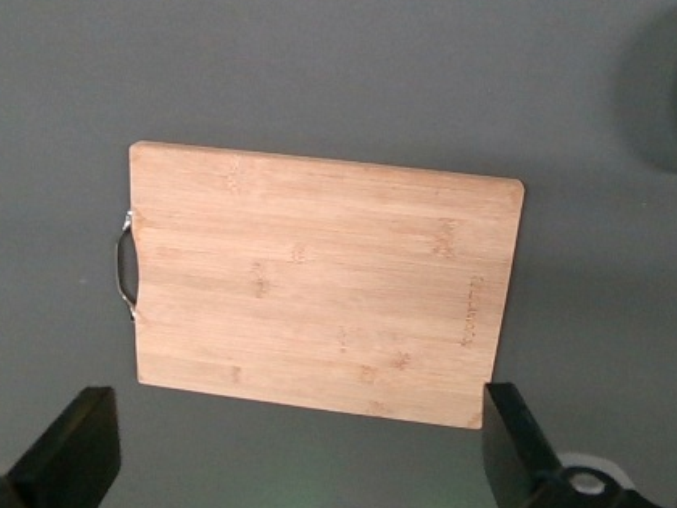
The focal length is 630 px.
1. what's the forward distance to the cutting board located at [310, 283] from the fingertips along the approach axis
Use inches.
15.0 inches
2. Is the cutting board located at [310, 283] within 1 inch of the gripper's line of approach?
no
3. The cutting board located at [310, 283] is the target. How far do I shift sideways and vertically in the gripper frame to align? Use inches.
left: 0.7 inches; down: 2.1 inches
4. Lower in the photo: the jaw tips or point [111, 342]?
the jaw tips
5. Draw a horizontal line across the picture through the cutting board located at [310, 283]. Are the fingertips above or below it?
below
